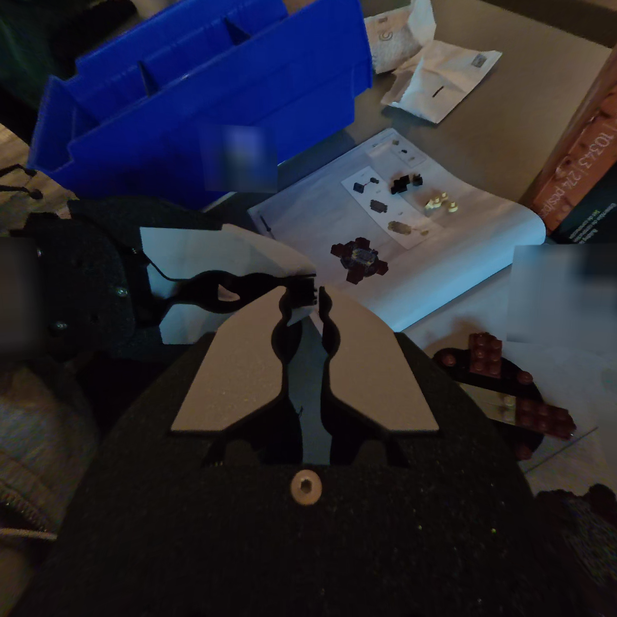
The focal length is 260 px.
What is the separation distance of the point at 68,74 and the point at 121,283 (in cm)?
73.1

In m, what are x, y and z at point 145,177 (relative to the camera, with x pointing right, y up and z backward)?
(-0.147, 0.119, -0.235)

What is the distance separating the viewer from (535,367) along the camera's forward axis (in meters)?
0.161

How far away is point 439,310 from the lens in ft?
0.619

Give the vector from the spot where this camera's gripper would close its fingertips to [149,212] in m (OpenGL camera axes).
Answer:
(-0.077, 0.037, 0.016)

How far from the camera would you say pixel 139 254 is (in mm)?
141

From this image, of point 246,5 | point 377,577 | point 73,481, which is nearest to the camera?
point 377,577

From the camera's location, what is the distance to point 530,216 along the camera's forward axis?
185 mm

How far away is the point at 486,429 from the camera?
6.3 cm

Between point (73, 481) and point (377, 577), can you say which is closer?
point (377, 577)

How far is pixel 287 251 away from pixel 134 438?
0.107 meters

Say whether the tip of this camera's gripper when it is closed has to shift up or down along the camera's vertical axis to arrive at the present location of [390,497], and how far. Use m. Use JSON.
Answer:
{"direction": "down", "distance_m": 0.045}

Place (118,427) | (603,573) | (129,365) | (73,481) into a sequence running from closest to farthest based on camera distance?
(118,427)
(603,573)
(73,481)
(129,365)

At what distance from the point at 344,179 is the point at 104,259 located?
0.221m

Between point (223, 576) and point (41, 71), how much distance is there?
0.891m

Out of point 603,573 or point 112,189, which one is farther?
point 112,189

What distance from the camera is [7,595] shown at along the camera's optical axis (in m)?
0.116

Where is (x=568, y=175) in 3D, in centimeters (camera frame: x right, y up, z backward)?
(16.1, 8.2, -16.1)

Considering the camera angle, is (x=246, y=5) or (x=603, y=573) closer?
(x=603, y=573)

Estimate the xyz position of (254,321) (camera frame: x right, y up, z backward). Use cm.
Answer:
(-2.1, -0.5, -9.9)

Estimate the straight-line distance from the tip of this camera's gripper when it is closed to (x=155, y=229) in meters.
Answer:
0.082

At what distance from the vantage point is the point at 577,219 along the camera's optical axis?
0.552 feet

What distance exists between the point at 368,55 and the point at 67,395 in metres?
0.371

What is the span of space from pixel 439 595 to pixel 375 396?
37 millimetres

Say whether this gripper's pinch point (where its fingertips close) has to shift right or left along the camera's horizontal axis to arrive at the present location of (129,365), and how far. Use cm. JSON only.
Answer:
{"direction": "left", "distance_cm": 15.4}

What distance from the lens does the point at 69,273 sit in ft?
0.434

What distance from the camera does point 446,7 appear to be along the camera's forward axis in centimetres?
34.5
